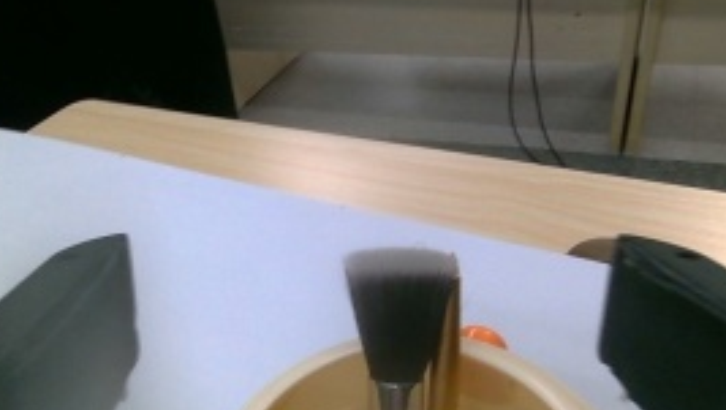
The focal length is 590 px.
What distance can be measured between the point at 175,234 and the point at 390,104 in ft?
4.939

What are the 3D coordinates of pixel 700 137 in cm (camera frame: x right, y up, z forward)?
(79.6, 16.0, 147.0)

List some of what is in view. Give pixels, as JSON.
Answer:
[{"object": "gold band", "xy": [444, 373]}]

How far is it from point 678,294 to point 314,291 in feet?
0.799

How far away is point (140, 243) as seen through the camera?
0.365 m

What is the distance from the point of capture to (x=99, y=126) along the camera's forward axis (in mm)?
553

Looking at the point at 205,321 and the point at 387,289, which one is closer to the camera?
the point at 387,289

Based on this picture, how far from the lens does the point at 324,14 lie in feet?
5.259

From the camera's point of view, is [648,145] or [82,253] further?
[648,145]

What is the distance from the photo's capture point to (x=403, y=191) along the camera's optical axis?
1.317 feet

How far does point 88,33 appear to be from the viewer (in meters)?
1.294

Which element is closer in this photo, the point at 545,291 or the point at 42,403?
the point at 42,403

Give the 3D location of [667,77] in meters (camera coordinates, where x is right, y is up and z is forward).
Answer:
(0.694, 0.292, 1.420)

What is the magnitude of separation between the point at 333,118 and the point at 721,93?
3.322 ft

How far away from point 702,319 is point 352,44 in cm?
161.3

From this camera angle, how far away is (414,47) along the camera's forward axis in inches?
60.77

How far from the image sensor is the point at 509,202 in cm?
38.1

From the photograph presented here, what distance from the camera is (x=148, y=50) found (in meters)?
1.347
